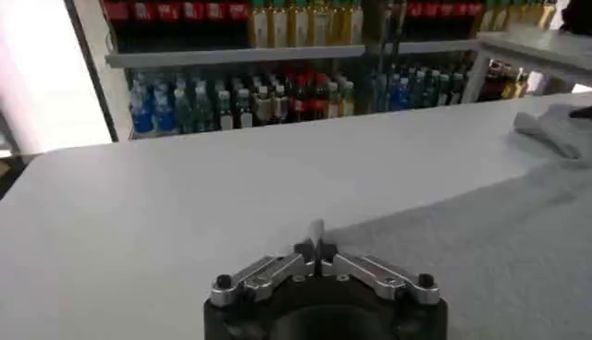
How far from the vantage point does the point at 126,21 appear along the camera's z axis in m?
0.913

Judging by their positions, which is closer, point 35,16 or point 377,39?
point 377,39

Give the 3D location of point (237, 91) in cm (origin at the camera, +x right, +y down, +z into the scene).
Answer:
(-22.1, -30.4, 113.1)

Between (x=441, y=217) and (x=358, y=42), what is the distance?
1.055 m

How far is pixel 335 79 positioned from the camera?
4.285 ft

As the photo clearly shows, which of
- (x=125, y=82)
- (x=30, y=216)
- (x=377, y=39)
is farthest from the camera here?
(x=125, y=82)

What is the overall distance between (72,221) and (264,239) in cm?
15.9

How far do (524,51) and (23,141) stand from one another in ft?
7.164

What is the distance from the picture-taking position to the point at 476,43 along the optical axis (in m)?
1.166

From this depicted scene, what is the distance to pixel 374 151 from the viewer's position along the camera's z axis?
357 millimetres

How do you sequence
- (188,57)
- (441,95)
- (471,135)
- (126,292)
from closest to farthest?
1. (126,292)
2. (471,135)
3. (188,57)
4. (441,95)

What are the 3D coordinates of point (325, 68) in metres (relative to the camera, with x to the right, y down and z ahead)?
(0.124, -0.463, 1.341)

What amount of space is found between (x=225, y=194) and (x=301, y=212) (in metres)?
0.073

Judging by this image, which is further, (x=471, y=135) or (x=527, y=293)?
(x=471, y=135)

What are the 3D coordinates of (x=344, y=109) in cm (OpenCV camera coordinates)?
(20.0, -27.1, 128.3)

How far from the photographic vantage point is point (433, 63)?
4.871 feet

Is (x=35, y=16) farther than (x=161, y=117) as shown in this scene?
Yes

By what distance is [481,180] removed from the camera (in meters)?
0.312

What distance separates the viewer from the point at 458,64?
1516mm

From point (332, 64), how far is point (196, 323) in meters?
1.325

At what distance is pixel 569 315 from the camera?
19.1cm

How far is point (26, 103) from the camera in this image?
1.440 m

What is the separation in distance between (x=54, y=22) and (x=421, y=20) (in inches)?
61.07
